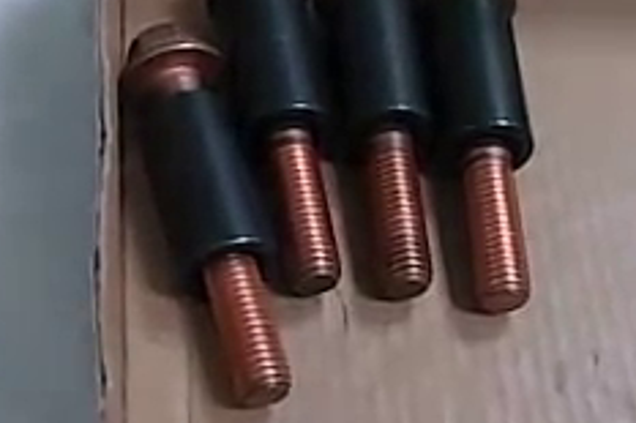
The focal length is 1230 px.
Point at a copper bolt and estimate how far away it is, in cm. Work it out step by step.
Pixel: (391, 165)
Endpoints: (385, 129), (407, 297)
Apparent size = sqrt((407 - 385)**2 + (297 - 129)**2) = 169 px
True size ~ 3.2 cm
Distance from the camera = focal length * true size / apparent size = 1230 * 3.2 / 169 = 23.3 cm
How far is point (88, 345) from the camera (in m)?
0.212
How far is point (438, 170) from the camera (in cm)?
23.1
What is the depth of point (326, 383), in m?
0.211
